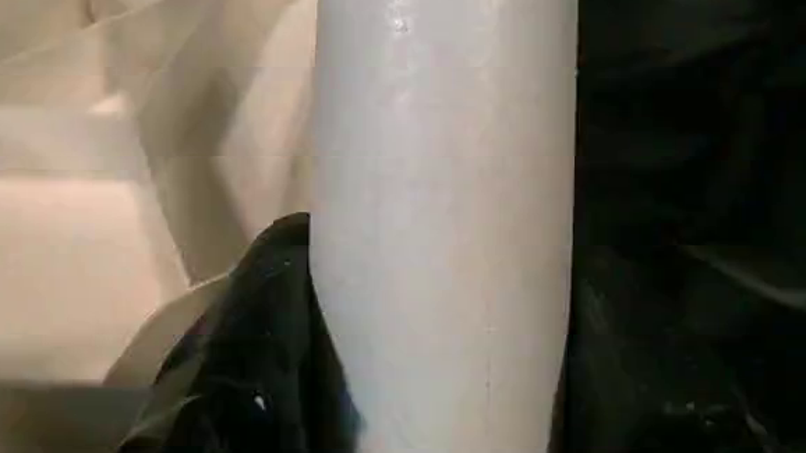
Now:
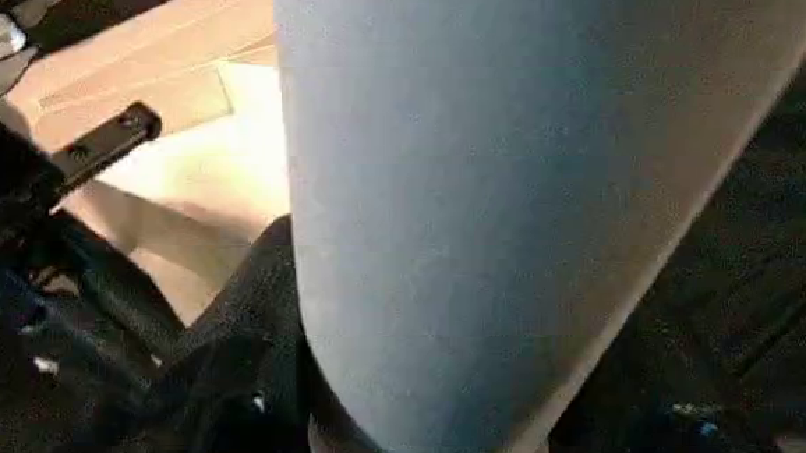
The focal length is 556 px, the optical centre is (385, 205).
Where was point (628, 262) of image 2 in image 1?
on the gripper
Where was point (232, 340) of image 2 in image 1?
on the gripper
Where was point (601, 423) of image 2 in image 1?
on the gripper
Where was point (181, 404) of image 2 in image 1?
on the gripper
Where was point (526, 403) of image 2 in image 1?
on the gripper
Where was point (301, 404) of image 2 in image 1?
on the gripper
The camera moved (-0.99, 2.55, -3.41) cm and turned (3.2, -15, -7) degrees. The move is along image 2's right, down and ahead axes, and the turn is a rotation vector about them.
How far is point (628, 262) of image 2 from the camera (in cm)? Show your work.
Same point in image 1: it moves with the camera, so can't triangulate
Depth ~ 5.5 cm
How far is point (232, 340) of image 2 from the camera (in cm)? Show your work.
Same point in image 1: it moves with the camera, so can't triangulate
Depth ~ 7.1 cm
